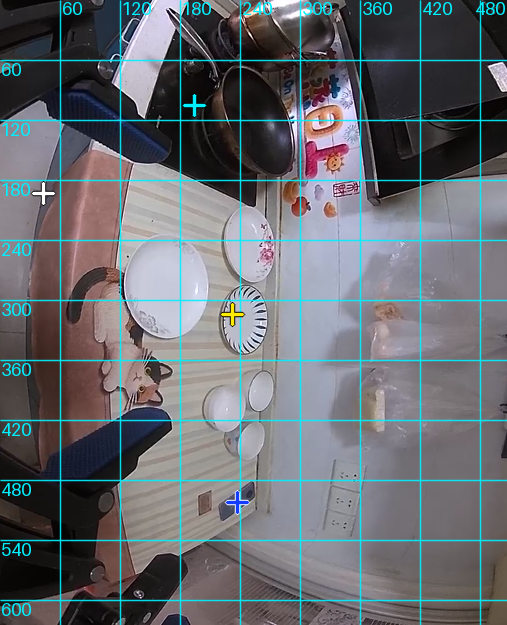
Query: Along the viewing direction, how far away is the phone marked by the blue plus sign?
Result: Roughly 764 millimetres from the viewpoint.
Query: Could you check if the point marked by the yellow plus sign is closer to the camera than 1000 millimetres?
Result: Yes.
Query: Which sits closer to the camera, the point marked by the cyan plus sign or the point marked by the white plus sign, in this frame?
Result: The nearer one is the point marked by the cyan plus sign.
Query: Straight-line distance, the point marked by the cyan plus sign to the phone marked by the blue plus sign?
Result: I'd say 1104 millimetres.
